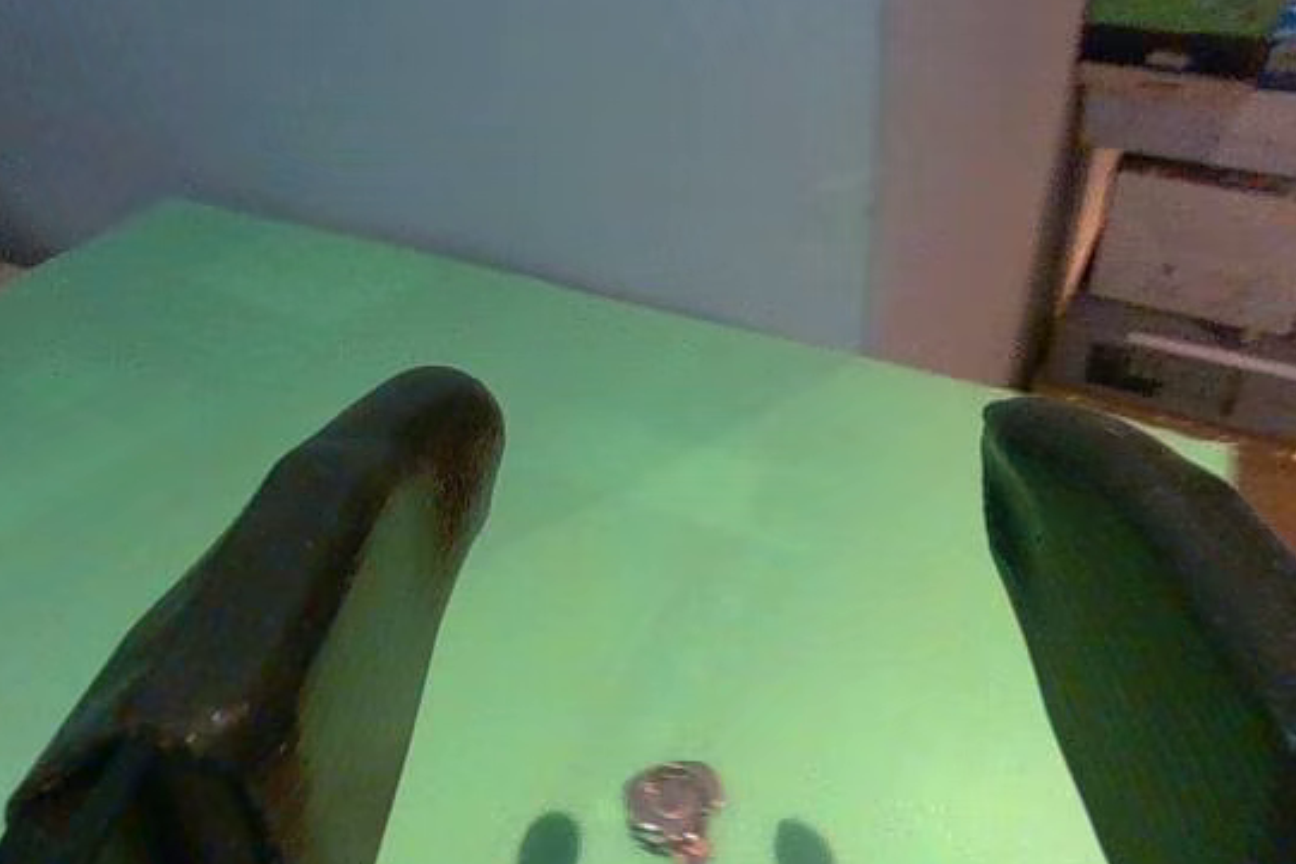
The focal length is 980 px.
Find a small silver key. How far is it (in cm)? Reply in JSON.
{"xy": [679, 819], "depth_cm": 26.6}
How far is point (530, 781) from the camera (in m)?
0.279
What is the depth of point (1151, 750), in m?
0.070
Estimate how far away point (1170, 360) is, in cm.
87.4
